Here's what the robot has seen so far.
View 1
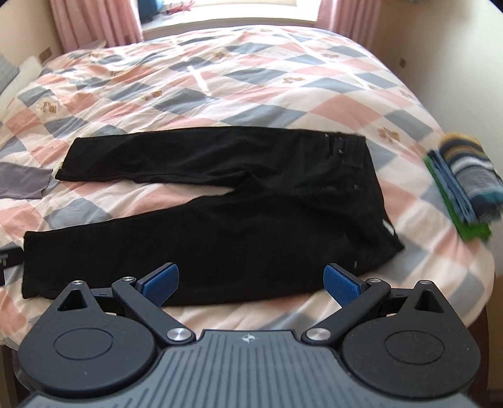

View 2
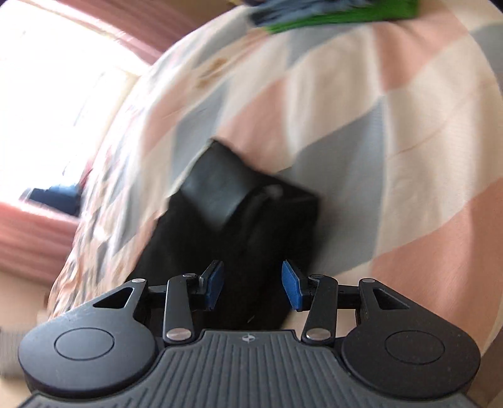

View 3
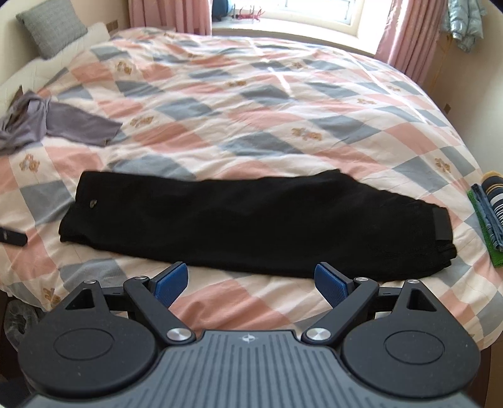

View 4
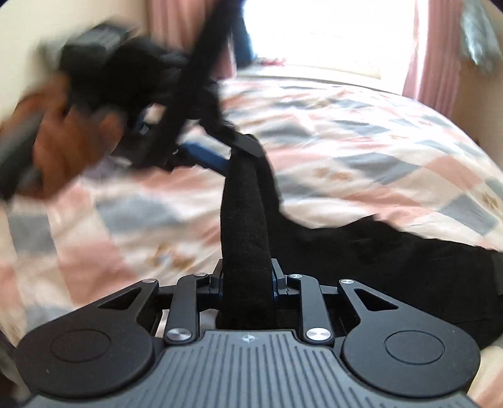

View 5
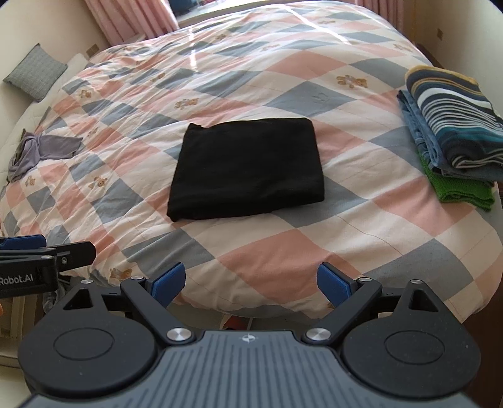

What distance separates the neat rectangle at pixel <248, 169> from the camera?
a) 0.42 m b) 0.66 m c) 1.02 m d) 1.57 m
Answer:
a
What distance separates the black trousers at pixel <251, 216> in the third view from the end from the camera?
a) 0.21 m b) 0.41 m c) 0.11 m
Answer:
b
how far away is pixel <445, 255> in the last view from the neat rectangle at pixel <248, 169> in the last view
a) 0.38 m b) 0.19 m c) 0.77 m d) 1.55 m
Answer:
a
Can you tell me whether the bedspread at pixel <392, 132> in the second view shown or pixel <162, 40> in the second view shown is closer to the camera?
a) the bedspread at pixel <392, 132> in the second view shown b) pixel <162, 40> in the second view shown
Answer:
a
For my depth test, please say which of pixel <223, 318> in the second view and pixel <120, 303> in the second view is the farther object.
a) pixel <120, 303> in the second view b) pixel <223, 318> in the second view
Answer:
b
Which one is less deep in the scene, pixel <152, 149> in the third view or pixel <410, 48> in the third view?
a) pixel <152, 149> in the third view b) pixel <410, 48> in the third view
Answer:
a
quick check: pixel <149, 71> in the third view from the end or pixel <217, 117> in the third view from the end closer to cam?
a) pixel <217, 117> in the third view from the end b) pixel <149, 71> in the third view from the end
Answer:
a
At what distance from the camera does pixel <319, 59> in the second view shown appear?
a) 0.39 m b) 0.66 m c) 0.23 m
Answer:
c
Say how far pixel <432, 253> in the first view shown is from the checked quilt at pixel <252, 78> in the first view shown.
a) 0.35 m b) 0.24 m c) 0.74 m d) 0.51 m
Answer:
c
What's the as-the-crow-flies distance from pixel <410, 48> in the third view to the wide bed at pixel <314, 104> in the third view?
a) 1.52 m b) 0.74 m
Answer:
a
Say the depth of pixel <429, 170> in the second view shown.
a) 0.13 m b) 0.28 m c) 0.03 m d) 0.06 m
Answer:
a
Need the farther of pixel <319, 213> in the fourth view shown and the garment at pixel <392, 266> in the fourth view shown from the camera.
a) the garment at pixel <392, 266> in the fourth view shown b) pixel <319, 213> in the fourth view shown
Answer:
b
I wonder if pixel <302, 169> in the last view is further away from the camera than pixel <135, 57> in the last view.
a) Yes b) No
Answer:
b
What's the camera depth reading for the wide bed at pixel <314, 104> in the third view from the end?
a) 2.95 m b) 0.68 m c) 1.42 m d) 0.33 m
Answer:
b
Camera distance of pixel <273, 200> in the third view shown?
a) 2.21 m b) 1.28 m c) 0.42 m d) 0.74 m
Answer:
c
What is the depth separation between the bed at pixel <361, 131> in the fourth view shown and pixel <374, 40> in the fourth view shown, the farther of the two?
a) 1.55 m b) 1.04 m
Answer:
b
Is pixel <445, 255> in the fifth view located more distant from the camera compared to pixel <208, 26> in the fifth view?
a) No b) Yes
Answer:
a
